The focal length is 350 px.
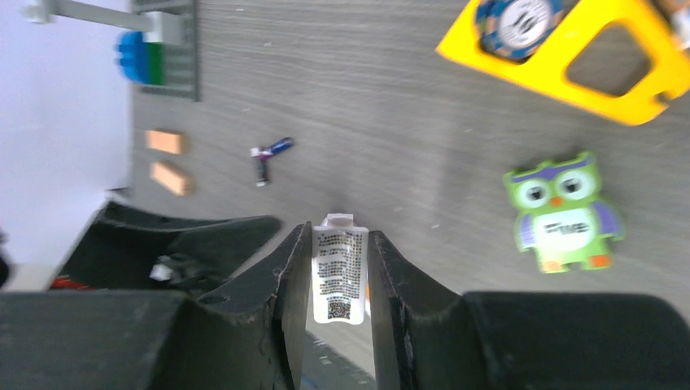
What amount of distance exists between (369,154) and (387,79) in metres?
0.063

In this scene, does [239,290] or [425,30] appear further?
[425,30]

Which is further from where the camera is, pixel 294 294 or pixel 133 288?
pixel 133 288

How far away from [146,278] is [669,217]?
324 millimetres

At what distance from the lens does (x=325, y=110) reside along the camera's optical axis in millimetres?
323

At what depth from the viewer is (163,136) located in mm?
471

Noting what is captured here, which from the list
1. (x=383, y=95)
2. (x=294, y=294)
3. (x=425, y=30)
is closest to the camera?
(x=294, y=294)

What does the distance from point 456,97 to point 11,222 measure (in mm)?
656

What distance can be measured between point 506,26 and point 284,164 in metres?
0.236

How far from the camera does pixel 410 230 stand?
11.56 inches

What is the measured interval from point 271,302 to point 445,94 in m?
0.227

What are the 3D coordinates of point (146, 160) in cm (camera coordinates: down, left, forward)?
(-5.5, 30.6, 53.5)

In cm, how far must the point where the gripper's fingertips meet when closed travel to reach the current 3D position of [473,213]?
14.7

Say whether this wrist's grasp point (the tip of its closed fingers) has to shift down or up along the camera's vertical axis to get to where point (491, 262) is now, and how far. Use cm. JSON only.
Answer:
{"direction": "down", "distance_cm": 3.2}

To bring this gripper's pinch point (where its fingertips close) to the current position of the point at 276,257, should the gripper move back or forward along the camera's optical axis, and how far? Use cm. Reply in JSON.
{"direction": "back", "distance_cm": 4.2}

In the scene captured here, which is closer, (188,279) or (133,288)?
(133,288)

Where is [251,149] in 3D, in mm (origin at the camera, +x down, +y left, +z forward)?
(-52, 106, 391)

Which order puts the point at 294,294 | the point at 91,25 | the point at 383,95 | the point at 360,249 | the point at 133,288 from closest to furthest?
the point at 294,294 → the point at 360,249 → the point at 133,288 → the point at 383,95 → the point at 91,25

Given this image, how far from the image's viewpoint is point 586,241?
0.675 ft

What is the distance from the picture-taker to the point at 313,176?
34.5 cm

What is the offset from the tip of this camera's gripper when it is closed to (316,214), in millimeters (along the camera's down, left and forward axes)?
(1, 28, 202)

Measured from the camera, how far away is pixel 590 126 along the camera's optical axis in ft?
0.690

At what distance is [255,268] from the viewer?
97 millimetres

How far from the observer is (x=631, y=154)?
0.661 ft

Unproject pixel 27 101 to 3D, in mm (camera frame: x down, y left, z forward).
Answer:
(-134, 449, 489)

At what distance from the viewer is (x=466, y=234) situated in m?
0.266

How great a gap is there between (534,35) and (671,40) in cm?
6.2
